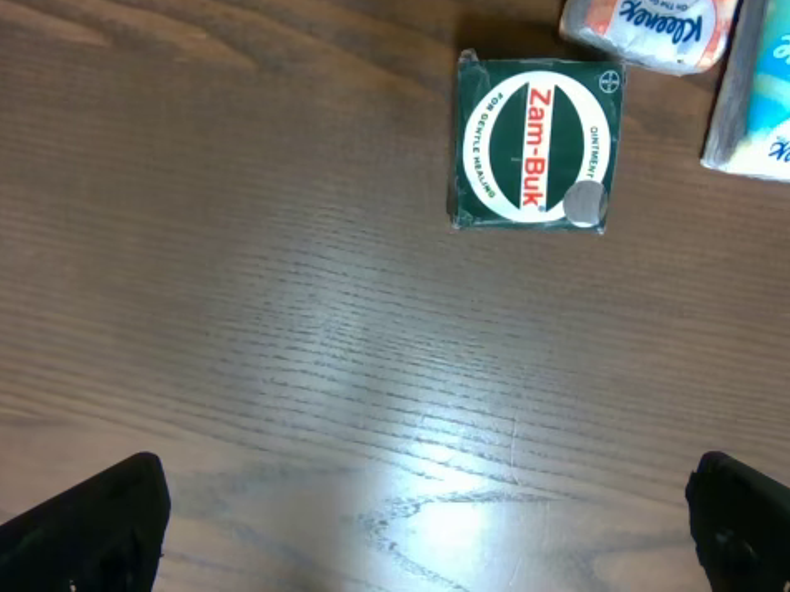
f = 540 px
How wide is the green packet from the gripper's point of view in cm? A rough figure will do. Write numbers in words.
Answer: six centimetres
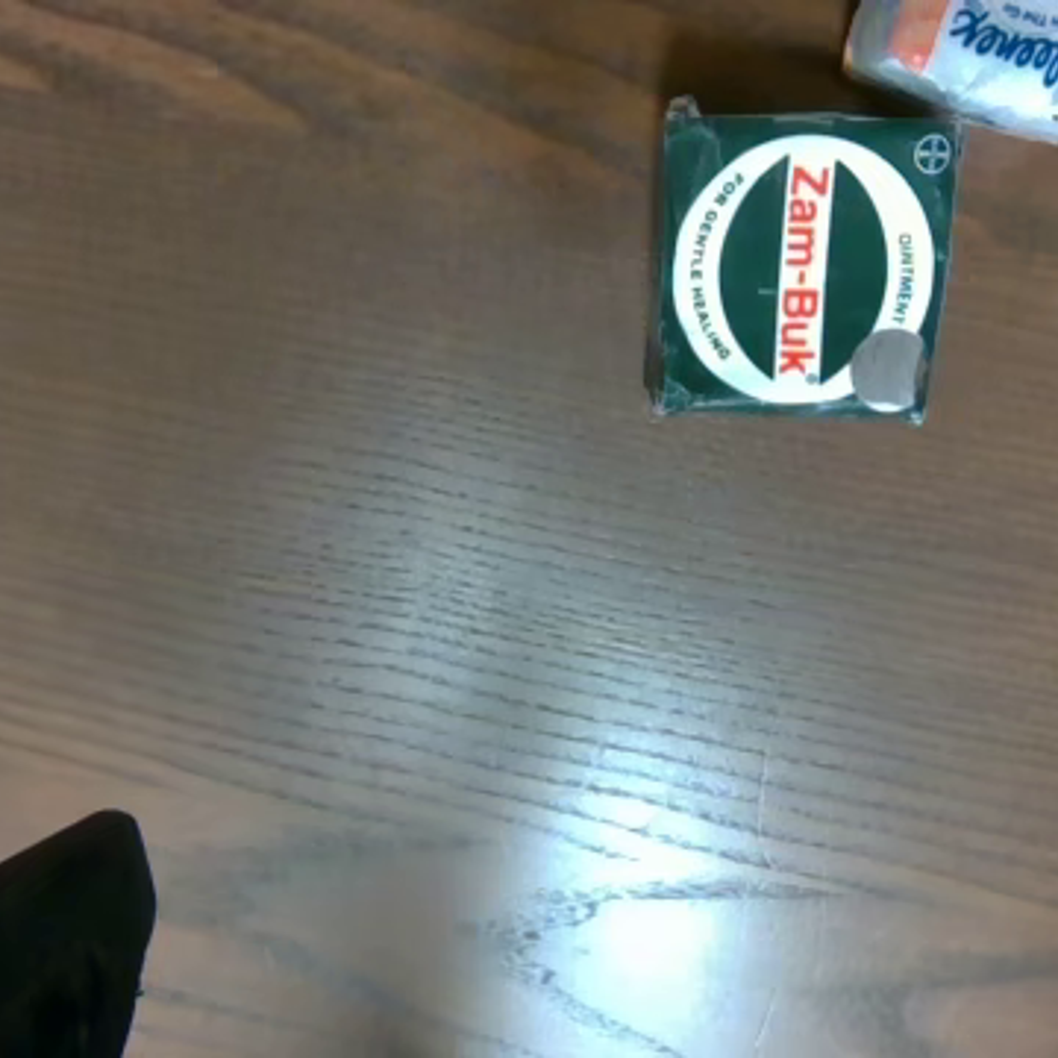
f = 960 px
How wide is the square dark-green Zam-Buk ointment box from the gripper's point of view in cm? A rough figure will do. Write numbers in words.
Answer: six centimetres
